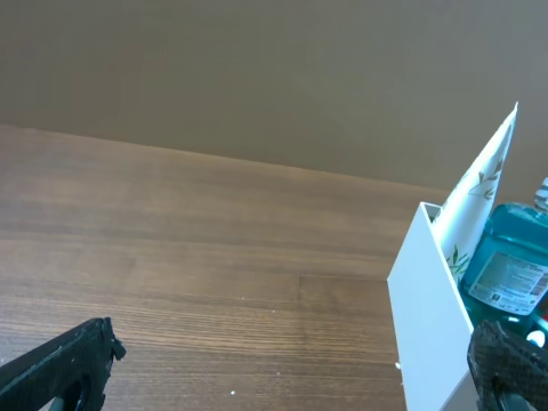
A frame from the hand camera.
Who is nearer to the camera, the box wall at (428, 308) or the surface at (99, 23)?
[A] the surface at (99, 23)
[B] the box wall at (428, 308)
[B] the box wall at (428, 308)

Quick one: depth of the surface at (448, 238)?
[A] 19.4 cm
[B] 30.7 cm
[B] 30.7 cm

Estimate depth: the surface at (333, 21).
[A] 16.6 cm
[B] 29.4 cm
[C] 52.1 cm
[C] 52.1 cm

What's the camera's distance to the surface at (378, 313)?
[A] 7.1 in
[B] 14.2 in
[B] 14.2 in

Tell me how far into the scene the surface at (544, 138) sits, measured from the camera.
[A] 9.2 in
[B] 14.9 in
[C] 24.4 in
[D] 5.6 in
[C] 24.4 in

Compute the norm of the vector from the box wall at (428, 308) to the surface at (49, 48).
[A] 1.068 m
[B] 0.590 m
[B] 0.590 m

